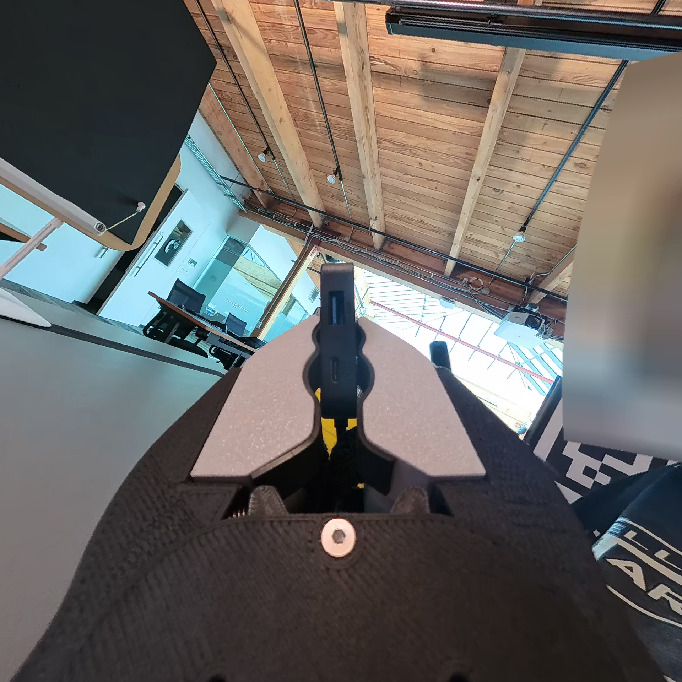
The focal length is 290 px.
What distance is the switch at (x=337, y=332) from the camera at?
It's about 108 mm away.
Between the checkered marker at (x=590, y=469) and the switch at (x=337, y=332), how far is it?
The distance is about 694 mm.
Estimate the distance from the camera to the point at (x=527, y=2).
I'd say 1573 mm.
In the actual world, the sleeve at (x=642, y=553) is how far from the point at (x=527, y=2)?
~2560 mm
